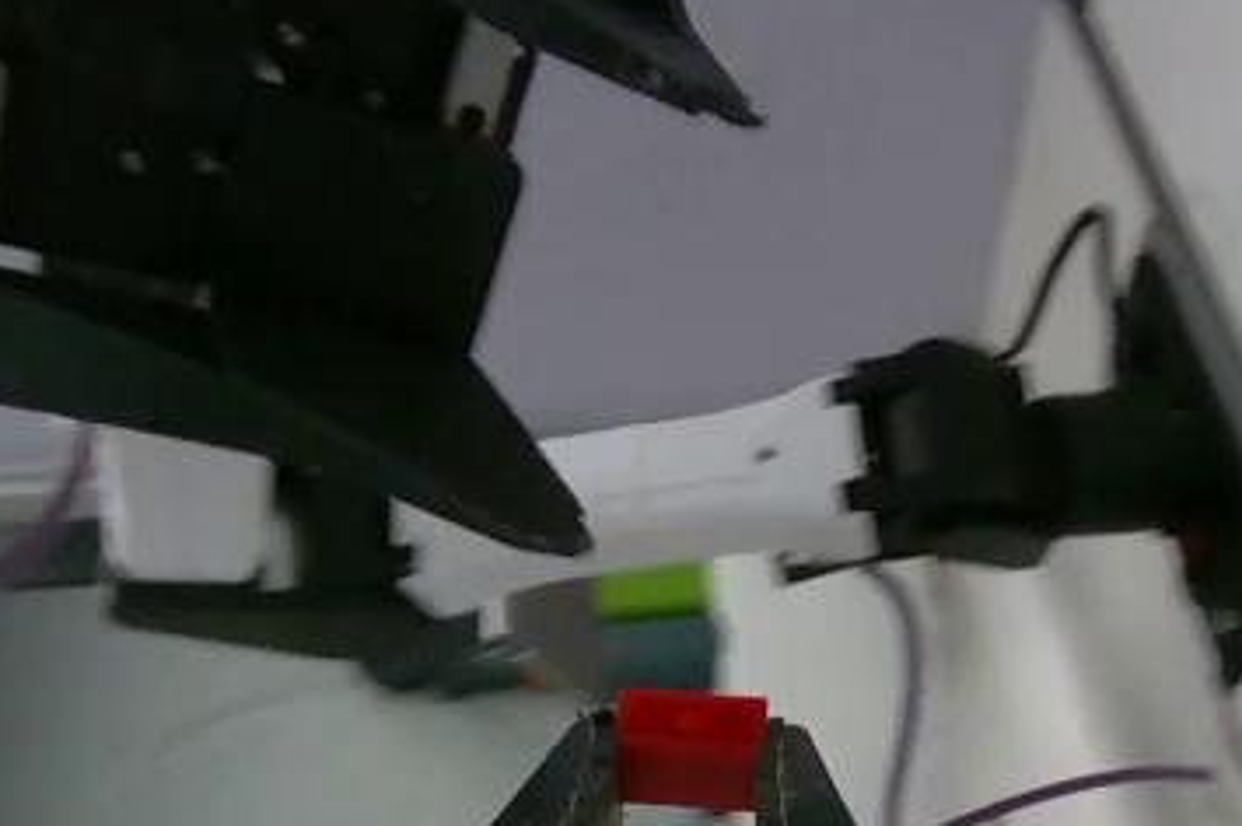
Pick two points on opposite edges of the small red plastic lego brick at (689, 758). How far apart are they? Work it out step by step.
Physical size ≈ 1.2 cm
Edge pixels: (686, 808), (694, 693)
Size in the image = √((694 − 686)² + (808 − 693)²) = 115 px
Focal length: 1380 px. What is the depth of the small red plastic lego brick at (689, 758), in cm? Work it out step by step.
Depth = focal length × physical size ÷ size in the image = 1380 × 1.2 ÷ 115 = 14.4 cm
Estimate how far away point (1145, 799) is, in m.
0.71
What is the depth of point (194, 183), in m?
0.23
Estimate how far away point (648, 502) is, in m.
0.55
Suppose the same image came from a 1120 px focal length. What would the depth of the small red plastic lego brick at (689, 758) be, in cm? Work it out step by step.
Depth = focal length × physical size ÷ size in the image = 1120 × 1.2 ÷ 115 = 11.7 cm
